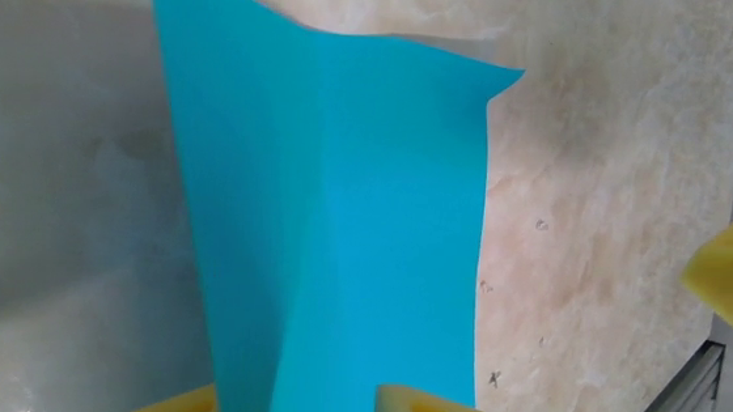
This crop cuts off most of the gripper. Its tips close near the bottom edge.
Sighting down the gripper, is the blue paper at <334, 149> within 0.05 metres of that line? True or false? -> true
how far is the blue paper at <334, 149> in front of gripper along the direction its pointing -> 7.7 centimetres
